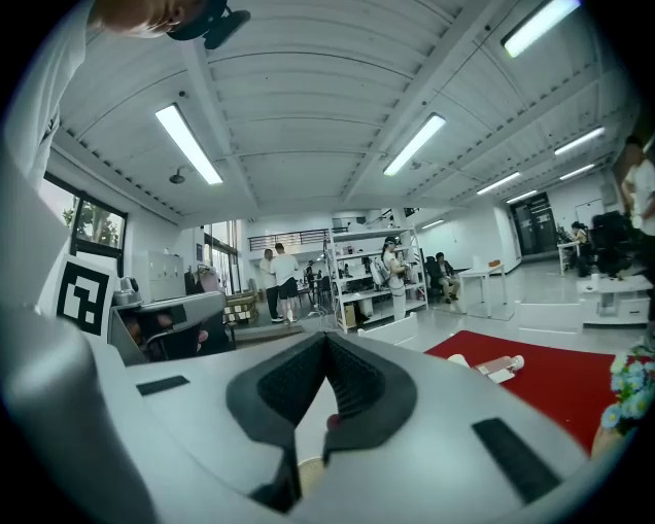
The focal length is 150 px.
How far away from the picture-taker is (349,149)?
6.208 feet

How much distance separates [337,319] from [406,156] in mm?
3114

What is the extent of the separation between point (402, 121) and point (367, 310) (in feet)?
9.637

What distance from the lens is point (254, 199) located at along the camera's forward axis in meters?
2.635

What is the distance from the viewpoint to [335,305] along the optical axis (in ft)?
10.477

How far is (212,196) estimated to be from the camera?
236.6 cm

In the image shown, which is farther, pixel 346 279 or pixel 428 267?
pixel 428 267

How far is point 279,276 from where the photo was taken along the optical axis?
3.024 metres

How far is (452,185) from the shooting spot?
3.121 meters

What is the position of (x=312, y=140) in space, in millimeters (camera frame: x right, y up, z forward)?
(-198, 1576, 1694)

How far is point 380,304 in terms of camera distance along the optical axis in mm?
3420

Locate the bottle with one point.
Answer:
[500,365]

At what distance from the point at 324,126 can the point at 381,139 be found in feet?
2.454

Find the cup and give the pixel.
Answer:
(457, 361)

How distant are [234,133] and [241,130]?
0.099 meters

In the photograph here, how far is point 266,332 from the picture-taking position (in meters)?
2.758

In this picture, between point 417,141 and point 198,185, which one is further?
point 198,185

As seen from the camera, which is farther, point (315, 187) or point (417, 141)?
point (315, 187)

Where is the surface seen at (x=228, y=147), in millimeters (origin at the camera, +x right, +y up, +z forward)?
(-1112, 1264, 1309)
